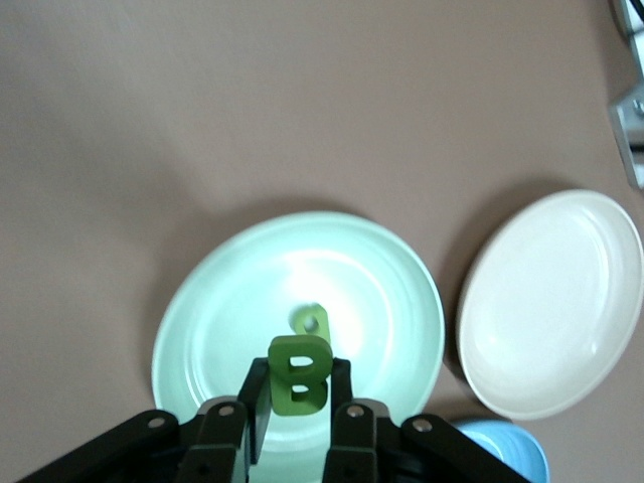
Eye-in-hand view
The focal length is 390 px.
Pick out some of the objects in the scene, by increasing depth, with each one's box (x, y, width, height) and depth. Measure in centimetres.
- mint green plate: [152, 212, 293, 271], 28.4 cm
- white plate: [458, 190, 186, 230], 34.1 cm
- blue cup: [455, 420, 95, 63], 34.7 cm

